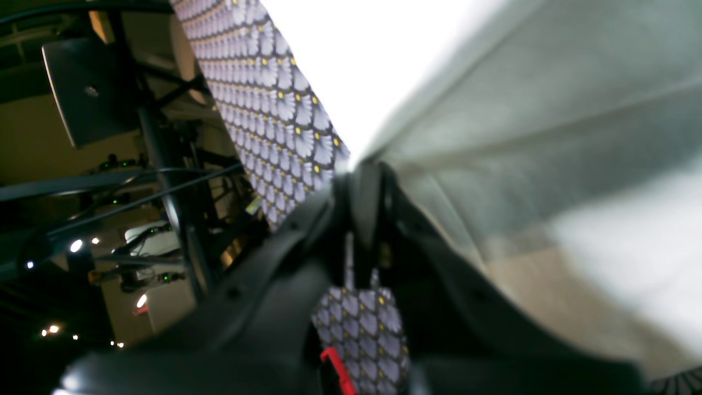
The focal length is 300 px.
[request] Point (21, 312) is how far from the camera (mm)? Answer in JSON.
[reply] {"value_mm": 2936}
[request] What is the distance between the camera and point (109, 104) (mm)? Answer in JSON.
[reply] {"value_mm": 987}
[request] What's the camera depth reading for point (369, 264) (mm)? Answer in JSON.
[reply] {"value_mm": 98}
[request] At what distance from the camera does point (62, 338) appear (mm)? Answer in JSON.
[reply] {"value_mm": 3109}
